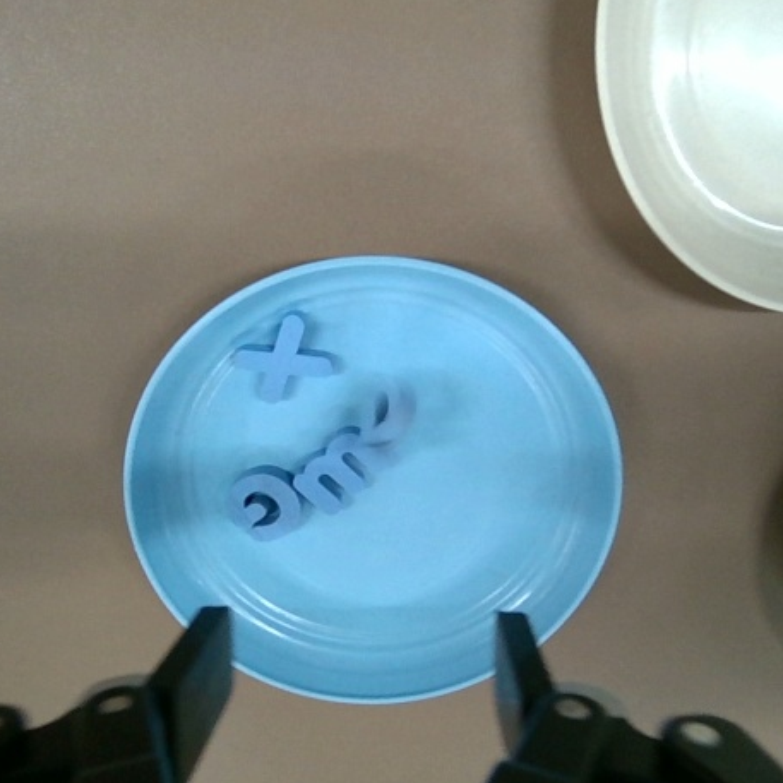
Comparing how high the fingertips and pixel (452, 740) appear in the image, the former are higher.
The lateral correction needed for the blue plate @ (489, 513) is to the right.
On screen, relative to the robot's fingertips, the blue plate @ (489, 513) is higher.
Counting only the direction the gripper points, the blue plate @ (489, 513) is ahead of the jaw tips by 12.7 centimeters.
